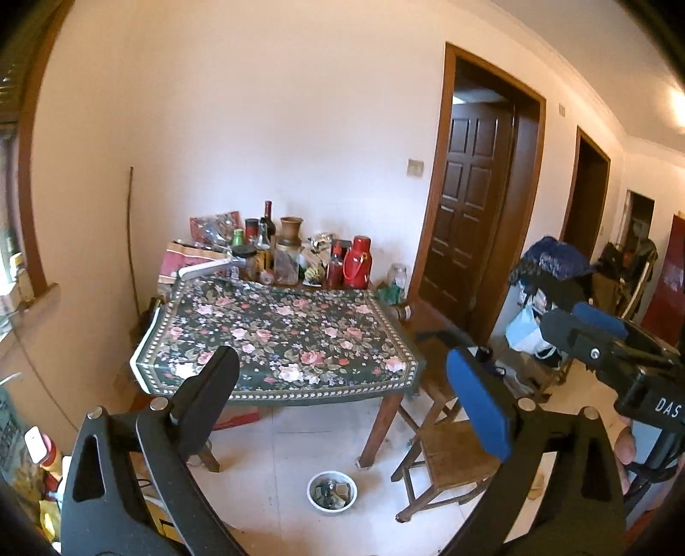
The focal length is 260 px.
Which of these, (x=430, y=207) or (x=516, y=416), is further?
(x=430, y=207)

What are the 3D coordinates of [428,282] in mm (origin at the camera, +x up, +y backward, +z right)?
(-73, -2489, 840)

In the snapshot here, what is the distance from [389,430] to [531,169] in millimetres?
1846

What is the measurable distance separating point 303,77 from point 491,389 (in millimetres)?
1258

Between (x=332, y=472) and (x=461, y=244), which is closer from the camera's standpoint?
(x=332, y=472)

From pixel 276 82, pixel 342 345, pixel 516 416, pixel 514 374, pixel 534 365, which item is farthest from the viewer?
pixel 514 374

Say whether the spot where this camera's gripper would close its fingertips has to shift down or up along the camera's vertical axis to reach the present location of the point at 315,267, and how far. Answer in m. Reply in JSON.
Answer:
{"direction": "up", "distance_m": 0.063}

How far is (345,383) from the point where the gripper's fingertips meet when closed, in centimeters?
53.1

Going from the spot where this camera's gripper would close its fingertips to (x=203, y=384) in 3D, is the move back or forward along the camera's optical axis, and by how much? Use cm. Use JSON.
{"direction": "back", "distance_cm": 4.5}

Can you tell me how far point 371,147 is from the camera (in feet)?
3.656

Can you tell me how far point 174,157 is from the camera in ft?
3.070

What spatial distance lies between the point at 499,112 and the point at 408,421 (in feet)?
7.088

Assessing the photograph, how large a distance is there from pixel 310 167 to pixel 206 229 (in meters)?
0.556

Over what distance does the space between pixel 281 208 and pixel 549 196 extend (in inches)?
71.10

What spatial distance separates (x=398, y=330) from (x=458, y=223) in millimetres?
1646

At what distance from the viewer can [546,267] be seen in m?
1.392

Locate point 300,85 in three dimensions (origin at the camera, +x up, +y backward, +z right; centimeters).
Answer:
(83.6, -92.8, -18.5)

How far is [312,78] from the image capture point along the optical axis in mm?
921

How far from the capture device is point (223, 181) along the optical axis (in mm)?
1044

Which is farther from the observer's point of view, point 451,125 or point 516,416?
point 451,125

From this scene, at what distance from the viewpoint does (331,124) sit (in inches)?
40.78

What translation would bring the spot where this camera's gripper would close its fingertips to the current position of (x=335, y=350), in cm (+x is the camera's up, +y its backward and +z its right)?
(-16.0, -53.4, -1.8)

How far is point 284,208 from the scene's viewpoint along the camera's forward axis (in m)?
1.160

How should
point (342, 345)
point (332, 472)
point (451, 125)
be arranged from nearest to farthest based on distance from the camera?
point (342, 345) < point (332, 472) < point (451, 125)

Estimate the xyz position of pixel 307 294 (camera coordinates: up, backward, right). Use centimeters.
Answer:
(-6.5, -91.3, -12.4)

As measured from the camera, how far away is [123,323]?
941 mm

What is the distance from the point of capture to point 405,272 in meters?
1.353
